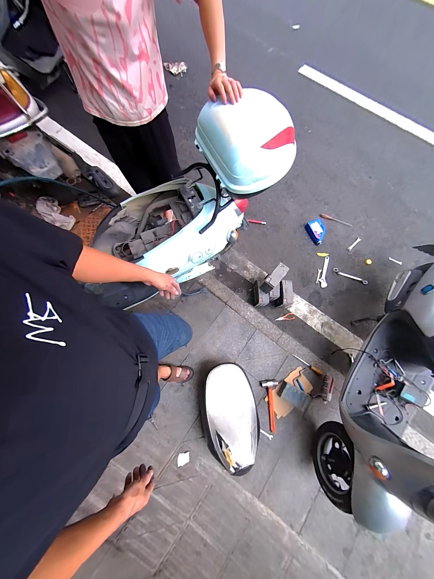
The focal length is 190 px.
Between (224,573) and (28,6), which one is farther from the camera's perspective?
(28,6)

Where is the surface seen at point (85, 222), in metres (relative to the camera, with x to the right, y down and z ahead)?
(-0.940, -0.481, 1.349)

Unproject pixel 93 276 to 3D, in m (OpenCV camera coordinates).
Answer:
(-0.290, -0.031, 0.443)

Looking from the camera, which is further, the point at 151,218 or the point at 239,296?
the point at 239,296

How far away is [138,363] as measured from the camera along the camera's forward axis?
35.3cm

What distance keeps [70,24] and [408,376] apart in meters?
2.033

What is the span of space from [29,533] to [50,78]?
9.158 ft

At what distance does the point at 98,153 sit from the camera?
1.744 metres

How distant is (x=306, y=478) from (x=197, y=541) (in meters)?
0.731

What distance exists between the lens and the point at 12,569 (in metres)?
0.178

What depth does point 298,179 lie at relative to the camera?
1717 mm

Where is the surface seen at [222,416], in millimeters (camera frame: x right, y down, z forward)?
(31, 700, 1043)

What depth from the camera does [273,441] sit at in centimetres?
124.5

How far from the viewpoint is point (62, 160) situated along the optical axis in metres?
1.125

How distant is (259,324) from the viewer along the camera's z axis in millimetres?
1421

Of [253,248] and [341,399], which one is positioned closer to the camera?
[341,399]

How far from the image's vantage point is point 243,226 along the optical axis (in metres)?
1.158

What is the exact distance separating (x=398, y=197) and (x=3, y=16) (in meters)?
3.416

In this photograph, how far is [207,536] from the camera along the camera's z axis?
42.87 inches

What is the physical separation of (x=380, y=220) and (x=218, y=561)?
2.674m

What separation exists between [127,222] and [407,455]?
1.549 meters
